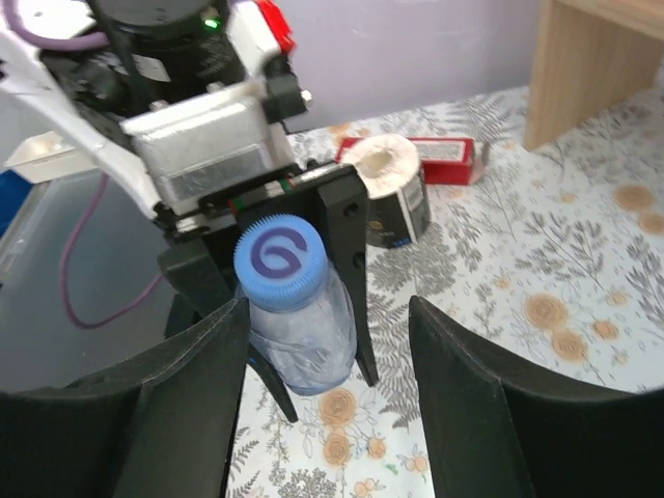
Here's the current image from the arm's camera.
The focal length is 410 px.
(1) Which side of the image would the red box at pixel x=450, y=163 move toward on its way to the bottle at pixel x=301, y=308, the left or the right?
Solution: left
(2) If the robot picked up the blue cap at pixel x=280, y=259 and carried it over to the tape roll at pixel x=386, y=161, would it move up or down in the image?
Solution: up
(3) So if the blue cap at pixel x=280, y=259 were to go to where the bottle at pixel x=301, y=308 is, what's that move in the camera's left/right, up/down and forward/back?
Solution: 0.6 centimeters right, 1.7 centimeters down, 0.8 centimeters forward
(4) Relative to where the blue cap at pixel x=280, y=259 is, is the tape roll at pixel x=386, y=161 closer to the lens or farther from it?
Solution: farther
